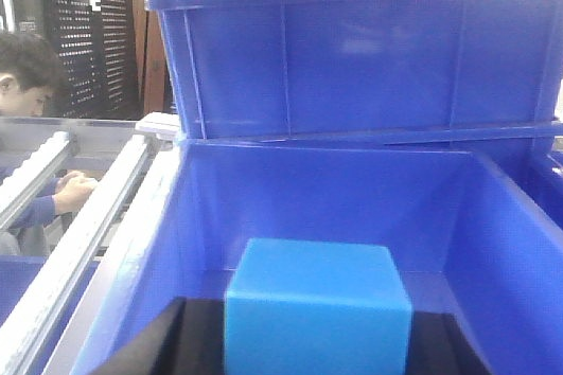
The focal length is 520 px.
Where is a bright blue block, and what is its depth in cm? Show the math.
Position in the image: (319, 311)
Opposite edges: (226, 343), (405, 354)
Apparent span = sqrt((405 - 226)**2 + (354 - 343)**2) = 179 px
True span ~ 3.4 cm
Distance from the camera = focal length * true span / apparent span = 520 * 3.4 / 179 = 9.9 cm
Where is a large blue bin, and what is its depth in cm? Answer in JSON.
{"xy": [479, 254], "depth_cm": 57.1}
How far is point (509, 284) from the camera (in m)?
0.50
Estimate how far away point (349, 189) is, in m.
0.62
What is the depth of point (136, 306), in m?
0.34
